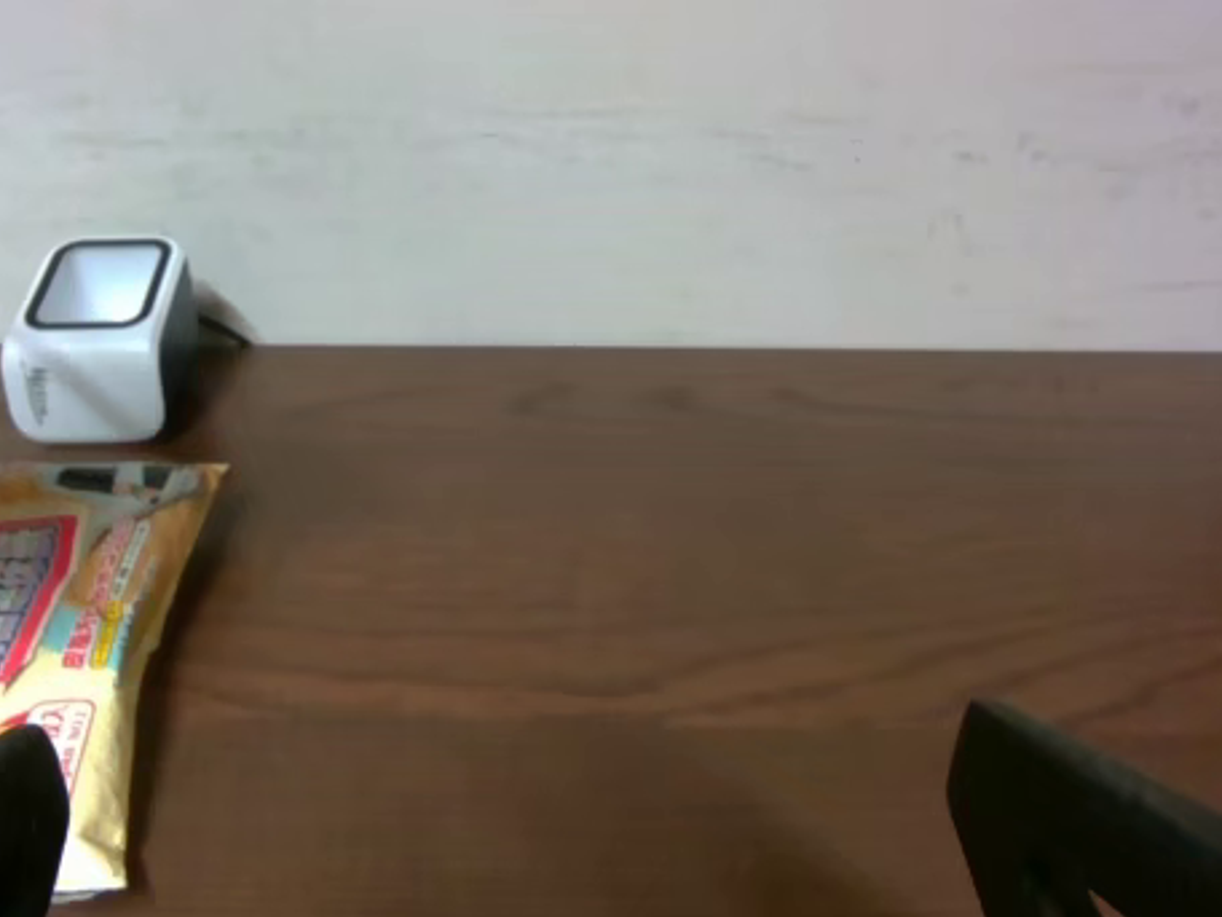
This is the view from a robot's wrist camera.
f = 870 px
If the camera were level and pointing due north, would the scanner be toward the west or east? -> west
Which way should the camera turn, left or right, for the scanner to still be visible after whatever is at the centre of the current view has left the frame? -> left
